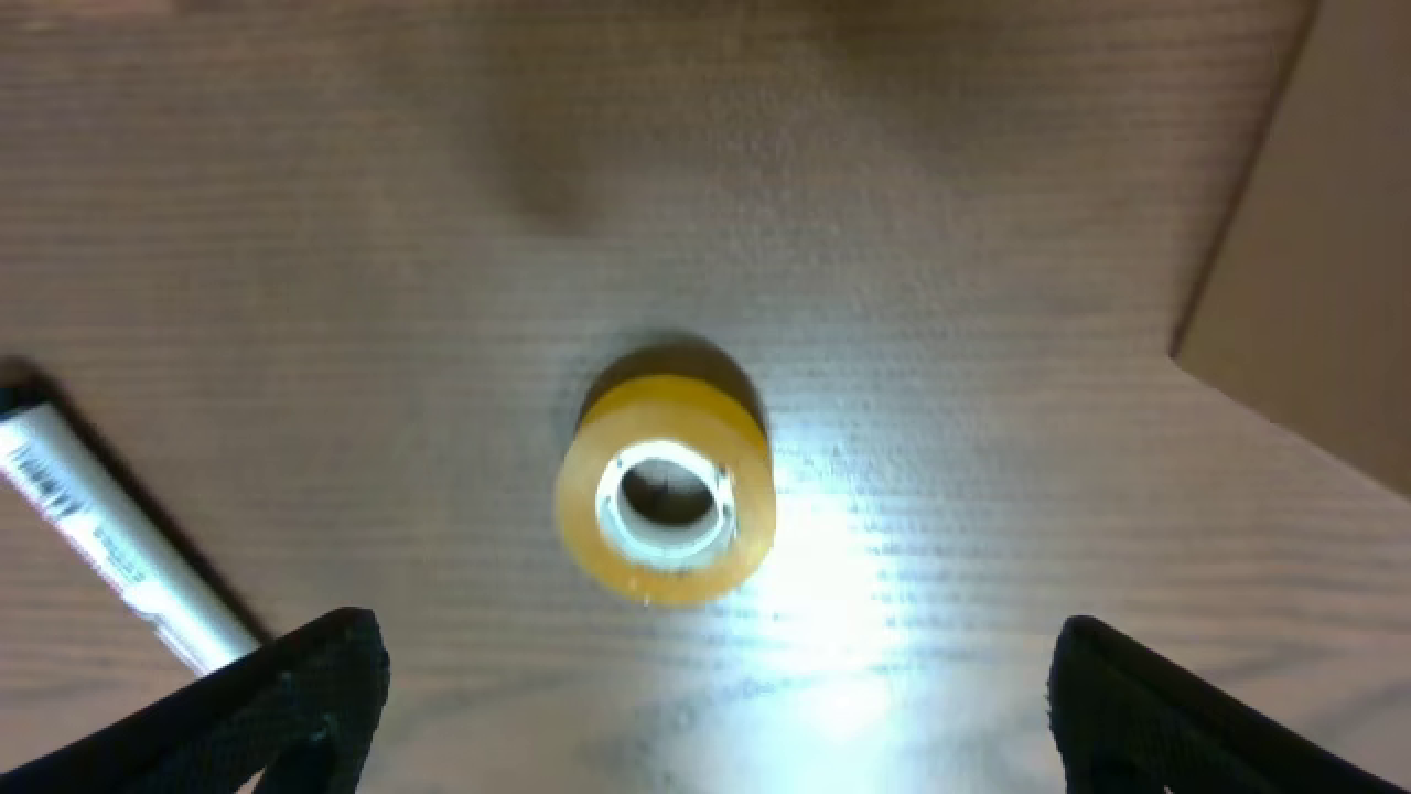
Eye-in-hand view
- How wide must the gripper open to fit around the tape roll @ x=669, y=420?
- 51 mm
